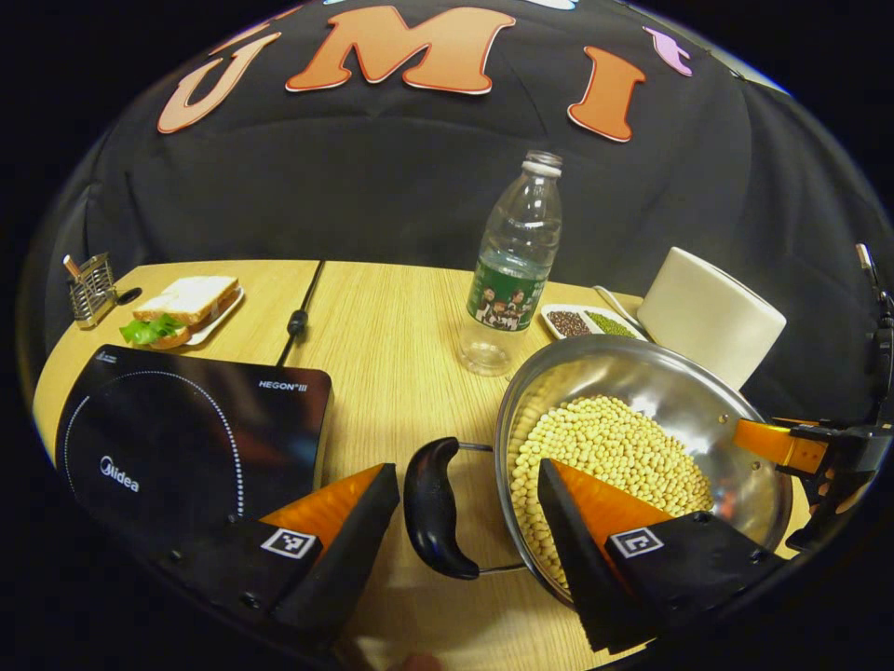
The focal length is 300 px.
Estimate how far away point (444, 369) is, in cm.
29.5
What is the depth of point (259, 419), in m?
0.141
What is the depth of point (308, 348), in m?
0.277
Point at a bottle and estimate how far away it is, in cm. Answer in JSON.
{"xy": [521, 236], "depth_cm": 21.2}
